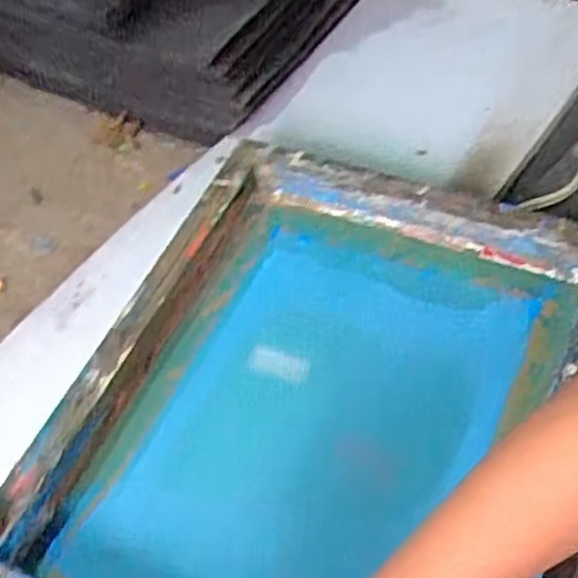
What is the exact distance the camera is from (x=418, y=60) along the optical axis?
34.60 inches

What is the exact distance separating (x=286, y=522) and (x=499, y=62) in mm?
634

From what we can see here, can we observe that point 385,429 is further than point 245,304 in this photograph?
No

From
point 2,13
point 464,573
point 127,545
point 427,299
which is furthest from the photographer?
point 2,13

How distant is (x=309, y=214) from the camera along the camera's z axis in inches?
26.47

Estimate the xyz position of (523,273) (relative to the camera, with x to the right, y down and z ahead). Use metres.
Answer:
(0.197, -0.010, 0.622)

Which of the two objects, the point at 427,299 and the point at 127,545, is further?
the point at 427,299

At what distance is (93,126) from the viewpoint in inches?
33.24

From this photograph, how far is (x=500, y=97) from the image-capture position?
0.951 metres

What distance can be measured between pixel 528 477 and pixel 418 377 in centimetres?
27.3

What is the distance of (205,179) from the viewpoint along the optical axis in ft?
2.393

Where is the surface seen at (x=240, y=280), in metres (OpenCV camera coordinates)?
(-0.042, -0.005, 0.643)

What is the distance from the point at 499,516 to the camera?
302 millimetres

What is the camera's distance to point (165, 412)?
56.2 cm

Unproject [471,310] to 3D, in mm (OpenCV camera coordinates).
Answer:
(150, 20, 601)

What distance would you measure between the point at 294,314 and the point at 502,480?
13.21 inches

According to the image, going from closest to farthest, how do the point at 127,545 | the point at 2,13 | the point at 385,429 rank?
the point at 127,545
the point at 385,429
the point at 2,13

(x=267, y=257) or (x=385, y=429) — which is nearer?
(x=385, y=429)

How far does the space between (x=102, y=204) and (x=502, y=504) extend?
60.8 centimetres

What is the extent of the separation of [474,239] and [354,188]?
4.46 inches

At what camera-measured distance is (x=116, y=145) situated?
829 millimetres

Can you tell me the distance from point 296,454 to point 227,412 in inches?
2.64

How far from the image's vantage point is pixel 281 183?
0.676 m
